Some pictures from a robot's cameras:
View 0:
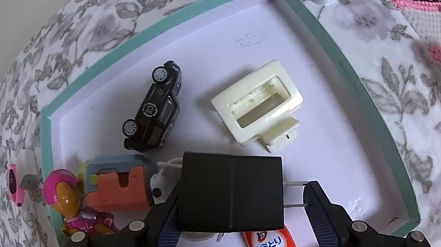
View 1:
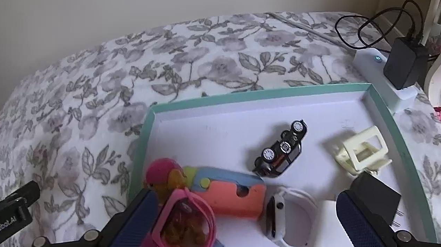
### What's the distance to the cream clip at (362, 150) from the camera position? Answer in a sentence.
The camera is separated from the cream clip at (362, 150) by 20.0 centimeters.

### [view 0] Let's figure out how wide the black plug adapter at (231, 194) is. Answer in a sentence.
The estimated width of the black plug adapter at (231, 194) is 5.0 centimeters.

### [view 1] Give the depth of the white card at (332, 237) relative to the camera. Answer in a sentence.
The white card at (332, 237) appears at a camera distance of 13.1 centimeters.

